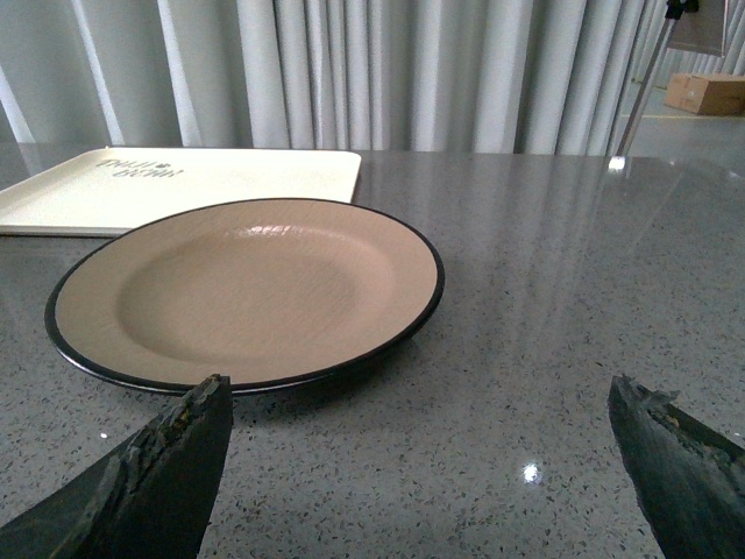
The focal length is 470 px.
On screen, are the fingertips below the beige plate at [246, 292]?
yes
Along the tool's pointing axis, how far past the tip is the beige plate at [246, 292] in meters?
0.192
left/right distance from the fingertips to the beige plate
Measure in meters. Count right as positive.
-0.094
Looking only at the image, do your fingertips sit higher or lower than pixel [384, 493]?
higher
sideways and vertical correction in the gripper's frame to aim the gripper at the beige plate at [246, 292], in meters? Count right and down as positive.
(-0.094, 0.092)
